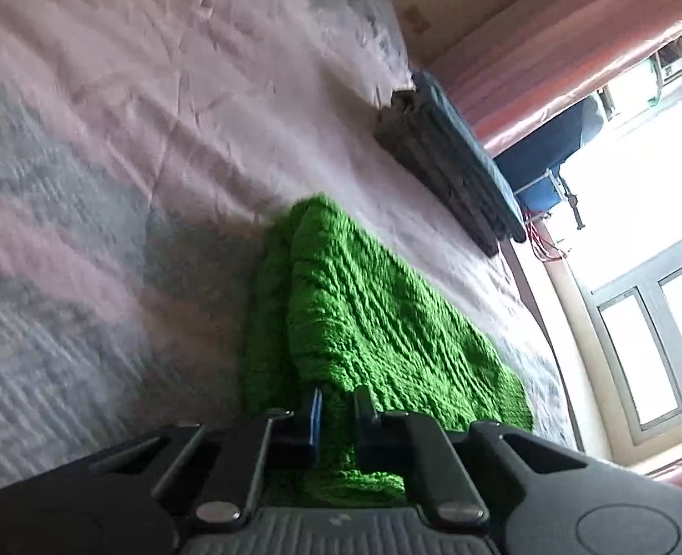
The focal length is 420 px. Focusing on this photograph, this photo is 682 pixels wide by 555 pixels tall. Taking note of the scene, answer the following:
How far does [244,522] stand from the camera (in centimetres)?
5.7

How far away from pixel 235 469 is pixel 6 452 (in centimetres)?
7.4

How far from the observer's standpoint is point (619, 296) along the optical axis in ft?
5.708

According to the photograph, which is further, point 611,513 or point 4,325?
point 4,325

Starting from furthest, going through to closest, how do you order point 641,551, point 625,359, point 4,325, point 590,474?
1. point 625,359
2. point 4,325
3. point 590,474
4. point 641,551

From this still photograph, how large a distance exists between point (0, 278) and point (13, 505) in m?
0.090

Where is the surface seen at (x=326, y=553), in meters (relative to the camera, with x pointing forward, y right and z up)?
(0.051, -0.002, -0.040)

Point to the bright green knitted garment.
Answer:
(374, 316)

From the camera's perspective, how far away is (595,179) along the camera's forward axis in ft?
6.310

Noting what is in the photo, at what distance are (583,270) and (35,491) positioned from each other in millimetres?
2298

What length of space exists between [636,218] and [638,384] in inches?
33.86

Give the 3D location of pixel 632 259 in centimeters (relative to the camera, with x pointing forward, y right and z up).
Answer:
(172.0, 146.4, 10.8)

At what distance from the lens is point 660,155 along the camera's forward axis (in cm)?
164.6

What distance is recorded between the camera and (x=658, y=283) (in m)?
1.552

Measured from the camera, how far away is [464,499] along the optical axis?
0.063 m

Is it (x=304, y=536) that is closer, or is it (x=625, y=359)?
(x=304, y=536)

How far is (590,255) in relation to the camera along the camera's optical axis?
1.919 meters

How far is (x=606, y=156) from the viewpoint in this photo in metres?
1.898
